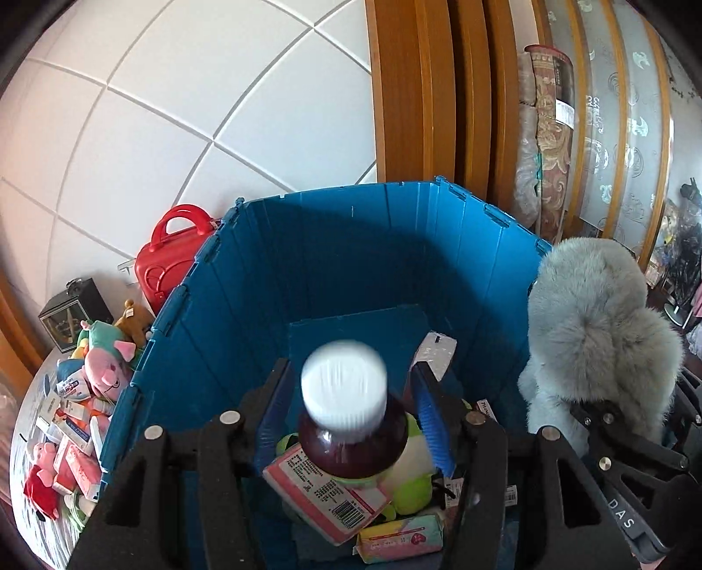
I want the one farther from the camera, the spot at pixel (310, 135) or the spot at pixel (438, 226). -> the spot at pixel (310, 135)
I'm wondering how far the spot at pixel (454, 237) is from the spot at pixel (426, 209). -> 11.5 cm
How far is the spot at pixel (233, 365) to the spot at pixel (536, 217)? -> 106.4 cm
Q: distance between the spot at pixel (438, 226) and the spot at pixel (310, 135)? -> 43.1 cm
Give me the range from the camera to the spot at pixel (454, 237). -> 43.6 cm
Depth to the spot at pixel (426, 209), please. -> 51.9 cm
